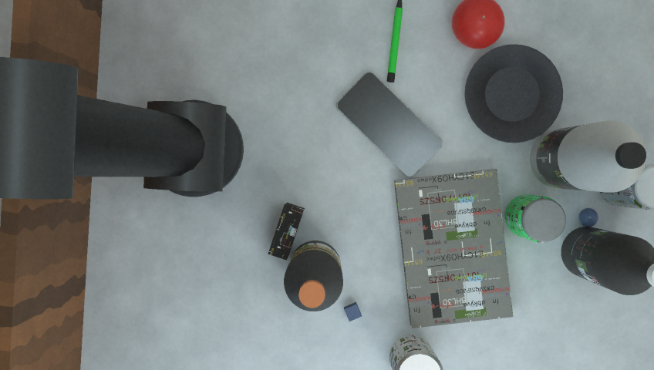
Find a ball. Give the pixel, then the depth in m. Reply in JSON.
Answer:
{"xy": [588, 217], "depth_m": 1.263}

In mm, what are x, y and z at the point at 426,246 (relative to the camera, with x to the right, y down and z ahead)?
(146, 90, 1266)

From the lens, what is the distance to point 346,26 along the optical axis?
1286mm

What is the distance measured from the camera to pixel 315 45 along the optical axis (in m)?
1.287

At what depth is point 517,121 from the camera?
4.214 feet

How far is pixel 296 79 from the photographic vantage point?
1.288 m

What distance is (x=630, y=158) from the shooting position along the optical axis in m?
0.979

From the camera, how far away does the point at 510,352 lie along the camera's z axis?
1295mm

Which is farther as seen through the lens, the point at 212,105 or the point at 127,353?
the point at 127,353

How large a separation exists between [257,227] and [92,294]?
0.267 metres

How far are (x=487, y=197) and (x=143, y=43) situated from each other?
1.825 ft

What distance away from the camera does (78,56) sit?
118.2 cm

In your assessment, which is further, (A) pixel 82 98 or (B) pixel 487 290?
(B) pixel 487 290

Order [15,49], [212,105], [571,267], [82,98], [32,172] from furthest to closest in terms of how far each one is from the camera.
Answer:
1. [571,267]
2. [212,105]
3. [15,49]
4. [82,98]
5. [32,172]

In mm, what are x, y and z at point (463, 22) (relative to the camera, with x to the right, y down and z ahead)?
(193, -229, 1224)

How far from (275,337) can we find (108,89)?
1.459 ft

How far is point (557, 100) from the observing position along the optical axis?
4.182 feet

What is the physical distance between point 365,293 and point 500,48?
412 millimetres
